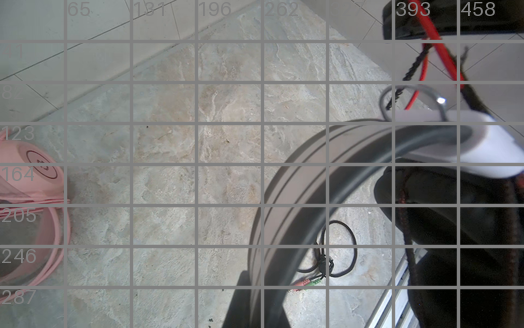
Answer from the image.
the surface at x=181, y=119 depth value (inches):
16.6
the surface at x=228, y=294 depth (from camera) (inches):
12.9
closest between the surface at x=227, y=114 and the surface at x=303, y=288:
surface at x=303, y=288
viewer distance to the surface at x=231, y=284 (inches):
13.1
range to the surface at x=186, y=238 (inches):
13.7
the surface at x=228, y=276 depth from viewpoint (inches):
13.3
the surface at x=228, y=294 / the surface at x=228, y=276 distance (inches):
1.0
